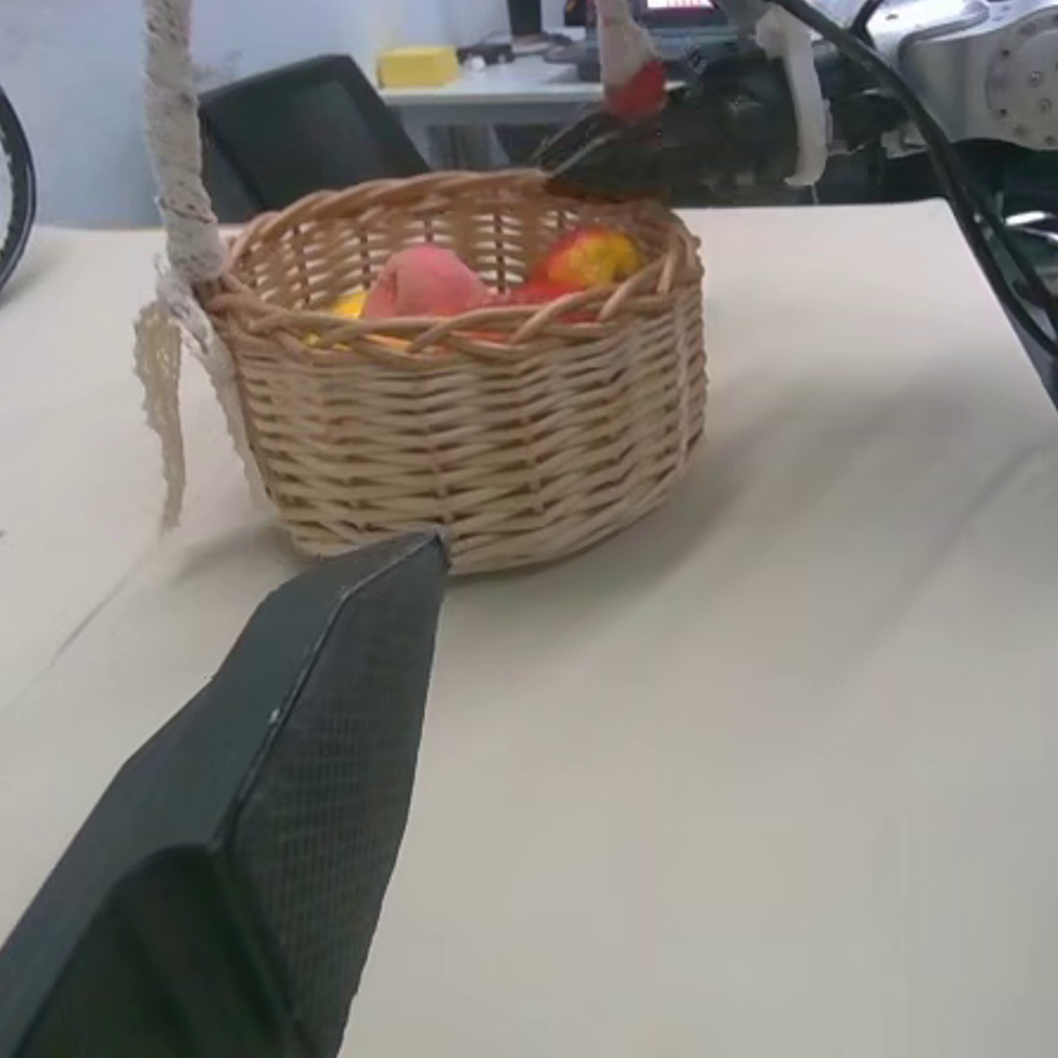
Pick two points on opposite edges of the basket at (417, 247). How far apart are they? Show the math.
Actual size ≈ 17.8 cm
Edge pixels: (169, 241), (696, 254)
Size in the image = √((696 − 169)² + (254 − 241)²) = 527 px
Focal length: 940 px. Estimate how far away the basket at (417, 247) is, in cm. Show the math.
Distance = focal length × actual size / size in the image = 940 × 17.8 / 527 = 31.7 cm
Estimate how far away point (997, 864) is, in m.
0.252
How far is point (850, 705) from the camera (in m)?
0.302
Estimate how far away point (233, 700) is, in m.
0.064
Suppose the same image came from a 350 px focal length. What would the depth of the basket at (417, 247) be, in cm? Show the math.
Distance = focal length × actual size / size in the image = 350 × 17.8 / 527 = 11.8 cm
